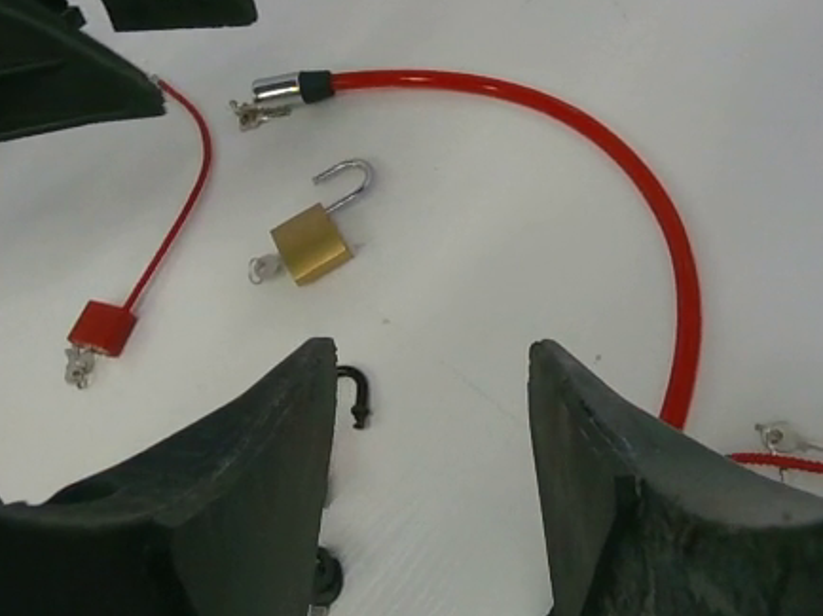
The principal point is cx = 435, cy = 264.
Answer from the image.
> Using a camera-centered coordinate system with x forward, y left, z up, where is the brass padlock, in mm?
(479, 79, 11)
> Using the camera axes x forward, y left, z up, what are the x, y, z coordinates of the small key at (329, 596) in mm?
(373, 54, -167)
